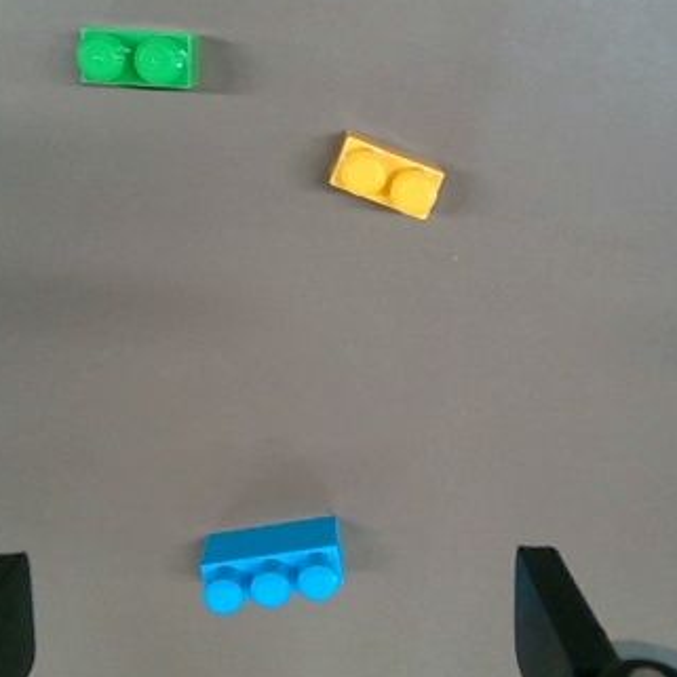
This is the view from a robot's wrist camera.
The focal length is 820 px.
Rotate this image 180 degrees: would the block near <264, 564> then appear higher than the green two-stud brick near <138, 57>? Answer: yes
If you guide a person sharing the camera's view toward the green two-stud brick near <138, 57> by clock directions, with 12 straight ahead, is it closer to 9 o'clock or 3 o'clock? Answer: 9 o'clock
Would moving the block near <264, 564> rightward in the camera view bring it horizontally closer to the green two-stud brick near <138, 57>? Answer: no
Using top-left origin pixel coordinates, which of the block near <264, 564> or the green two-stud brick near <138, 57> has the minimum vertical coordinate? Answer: the green two-stud brick
